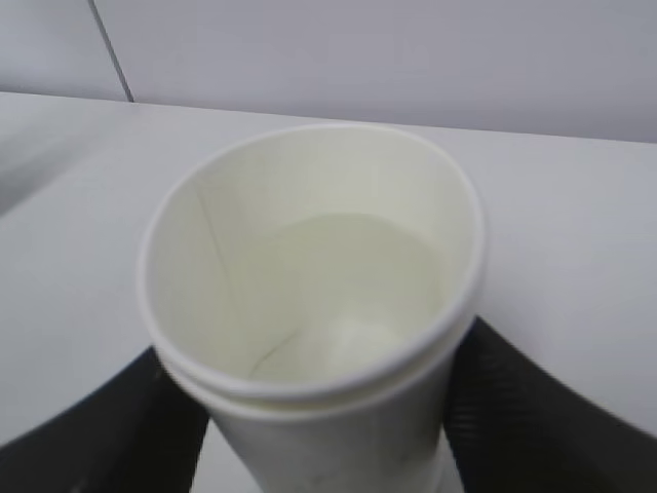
the cup at (308, 257) depth = 6 inches
Euclidean pixel (7, 228)–pixel (230, 59) = 7 inches
which farther pixel (554, 182) vs pixel (230, 59) = Pixel (230, 59)
camera depth of pixel (11, 351) = 8 inches
